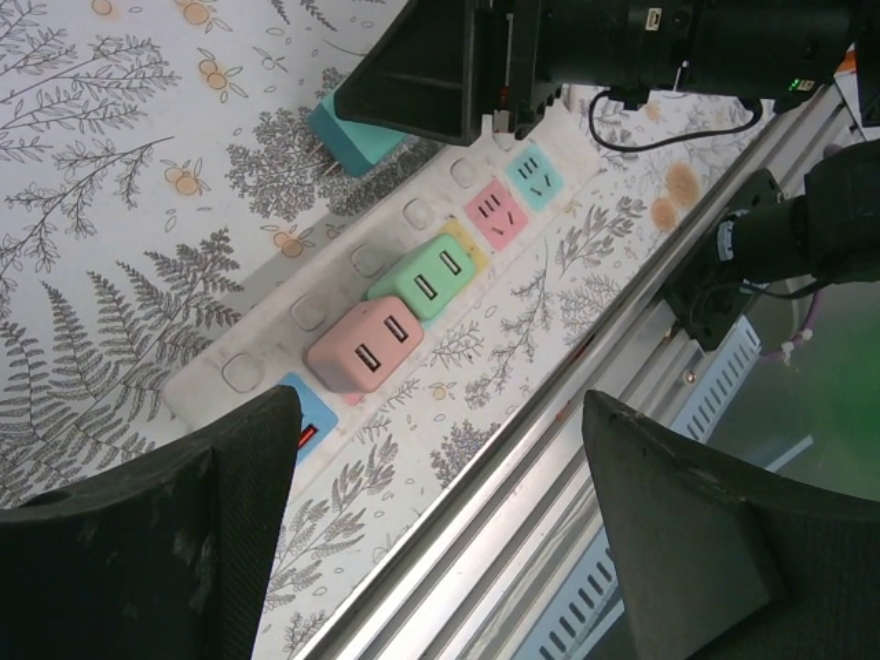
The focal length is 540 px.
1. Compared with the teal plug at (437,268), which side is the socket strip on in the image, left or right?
left
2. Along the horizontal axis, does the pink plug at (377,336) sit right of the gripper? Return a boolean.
false
